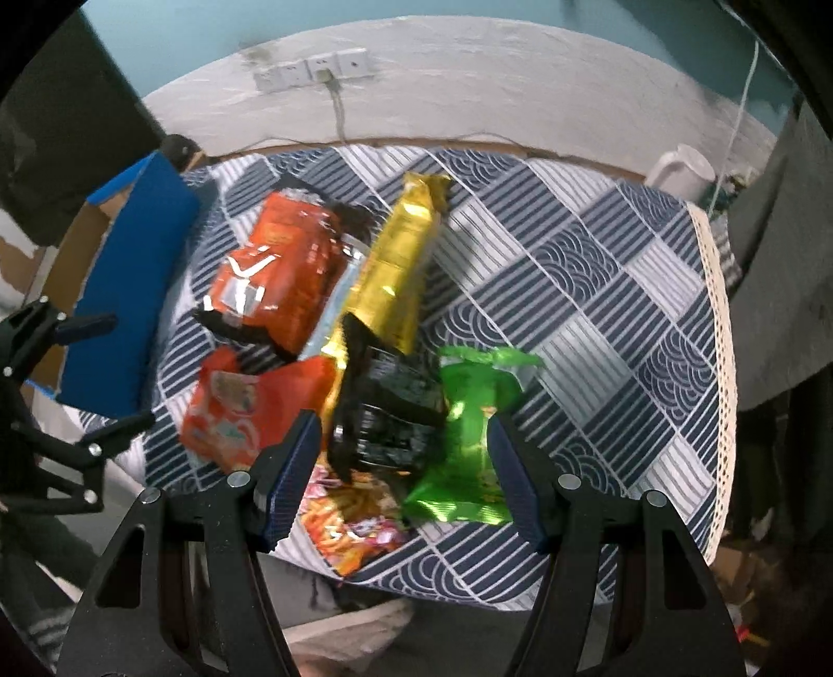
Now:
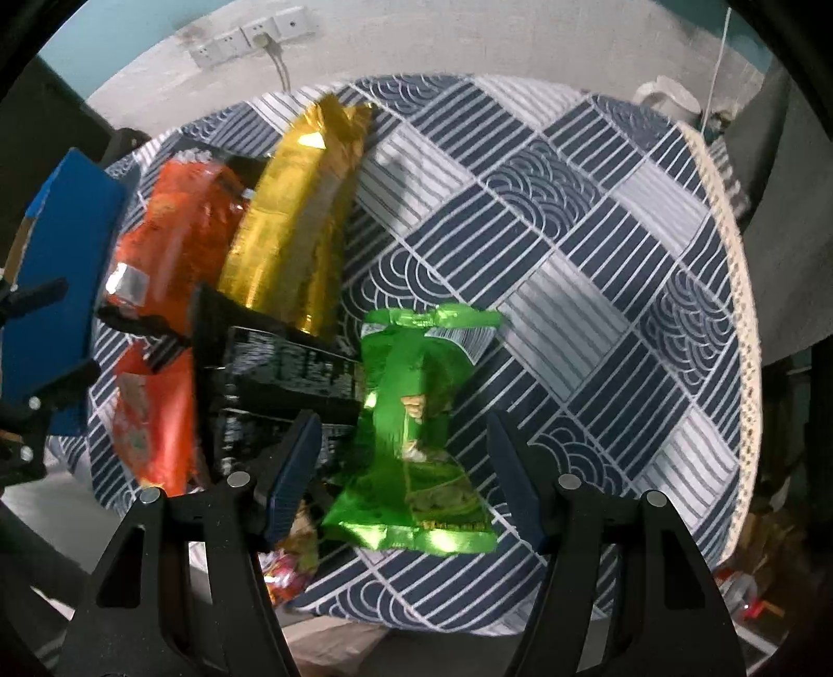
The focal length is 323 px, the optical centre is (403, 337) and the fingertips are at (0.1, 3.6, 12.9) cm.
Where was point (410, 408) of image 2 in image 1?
[488, 413]
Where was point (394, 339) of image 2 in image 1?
[471, 368]
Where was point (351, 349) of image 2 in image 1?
[427, 374]
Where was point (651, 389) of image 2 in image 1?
[645, 420]
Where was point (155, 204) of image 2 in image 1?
[269, 231]
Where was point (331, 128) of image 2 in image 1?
[434, 204]
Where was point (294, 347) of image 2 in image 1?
[404, 367]
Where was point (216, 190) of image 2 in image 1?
[323, 230]
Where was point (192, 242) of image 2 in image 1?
[301, 271]
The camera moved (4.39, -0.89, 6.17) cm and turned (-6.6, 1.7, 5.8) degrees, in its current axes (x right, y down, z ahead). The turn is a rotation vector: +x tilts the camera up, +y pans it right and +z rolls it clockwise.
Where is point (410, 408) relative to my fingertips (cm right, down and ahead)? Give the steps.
Match in image 1: (488, 413)
Lens distortion: small
Without the rotation = (488, 413) rotated by (6.6, -1.7, -5.8) degrees = (482, 366)
Shift in x = 482 − 410 = 72 px
Pixels from centre = 482 − 403 = 79 px
Depth = (focal length × move right − pixels from centre × move ahead) / shift = (323 × 4.39 − 79 × 6.17) / 72 = (1417.97 − 487.43) / 72 = 930.54 / 72 = 12.9 cm
Right of the camera = (x − centre x) × depth / focal length = (410 − 403) × 12.9 / 323 = 0.3 cm
Down from the camera = (y − centre y) × depth / focal length = (408 − 337) × 12.9 / 323 = 2.8 cm
Offset = (right, down, depth) − fingertips = (0.3, 2.8, 12.9) − (0.1, 3.6, 12.9) = (0.2, -0.8, 0.0) cm
Would closing now pinch that exact spot? yes
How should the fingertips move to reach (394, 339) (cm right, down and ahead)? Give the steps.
Match in image 1: (471, 368)
Lens distortion: small
Without the rotation = (471, 368) rotated by (6.6, -1.7, -5.8) degrees = (462, 324)
Shift in x = 462 − 394 = 68 px
Pixels from centre = 462 − 403 = 59 px
Depth = (focal length × move right − pixels from centre × move ahead) / shift = (323 × 4.39 − 59 × 6.17) / 68 = (1417.97 − 364.03) / 68 = 1053.94 / 68 = 15.5 cm
Right of the camera = (x − centre x) × depth / focal length = (394 − 403) × 15.5 / 323 = -0.4 cm
Down from the camera = (y − centre y) × depth / focal length = (339 − 337) × 15.5 / 323 = 0.1 cm
Offset = (right, down, depth) − fingertips = (-0.4, 0.1, 15.5) − (0.1, 3.6, 12.9) = (-0.5, -3.5, 2.6) cm
Would closing now pinch that exact spot? no
